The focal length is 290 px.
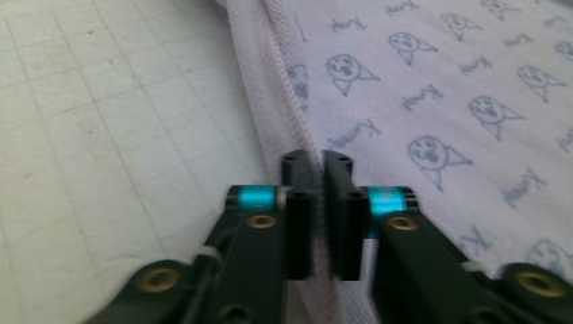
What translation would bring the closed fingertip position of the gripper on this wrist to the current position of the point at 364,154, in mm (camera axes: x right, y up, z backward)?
(23, 11, -9)

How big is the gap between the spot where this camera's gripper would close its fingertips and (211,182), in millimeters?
39

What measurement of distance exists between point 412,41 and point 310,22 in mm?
71

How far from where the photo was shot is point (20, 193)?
101mm

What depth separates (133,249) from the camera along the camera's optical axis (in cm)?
9.7

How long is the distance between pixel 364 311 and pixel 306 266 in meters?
0.025

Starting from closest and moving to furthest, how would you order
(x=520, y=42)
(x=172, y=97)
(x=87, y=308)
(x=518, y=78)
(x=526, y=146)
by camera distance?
(x=87, y=308) < (x=172, y=97) < (x=526, y=146) < (x=518, y=78) < (x=520, y=42)

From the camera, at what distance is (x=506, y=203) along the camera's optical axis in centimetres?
12.4

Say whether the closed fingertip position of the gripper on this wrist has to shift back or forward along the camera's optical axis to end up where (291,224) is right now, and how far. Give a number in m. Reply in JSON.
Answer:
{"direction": "back", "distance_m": 0.036}

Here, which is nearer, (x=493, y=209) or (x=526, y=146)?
(x=493, y=209)

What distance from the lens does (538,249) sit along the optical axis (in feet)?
0.353

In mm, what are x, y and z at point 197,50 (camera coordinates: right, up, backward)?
(-46, 58, -152)

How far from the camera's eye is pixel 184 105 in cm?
13.2

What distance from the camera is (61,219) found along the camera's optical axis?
0.324 feet

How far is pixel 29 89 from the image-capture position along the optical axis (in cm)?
12.4

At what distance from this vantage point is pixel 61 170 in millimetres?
108

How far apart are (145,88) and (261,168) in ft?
0.223

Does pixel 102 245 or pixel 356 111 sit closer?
pixel 102 245

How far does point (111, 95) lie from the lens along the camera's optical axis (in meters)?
0.129

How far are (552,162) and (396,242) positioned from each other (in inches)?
5.78

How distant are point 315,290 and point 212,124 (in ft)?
0.265

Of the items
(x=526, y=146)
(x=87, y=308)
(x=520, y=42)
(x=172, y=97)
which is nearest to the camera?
(x=87, y=308)

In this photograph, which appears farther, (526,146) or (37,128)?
(526,146)

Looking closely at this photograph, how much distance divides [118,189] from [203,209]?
1.26 inches

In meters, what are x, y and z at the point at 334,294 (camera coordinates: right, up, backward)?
(0.014, -0.039, -0.085)

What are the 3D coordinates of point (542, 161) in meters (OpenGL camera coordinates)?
(0.134, 0.000, -0.152)

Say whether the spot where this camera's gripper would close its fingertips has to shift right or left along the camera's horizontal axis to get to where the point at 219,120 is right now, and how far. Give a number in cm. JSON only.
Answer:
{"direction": "left", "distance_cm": 3.9}
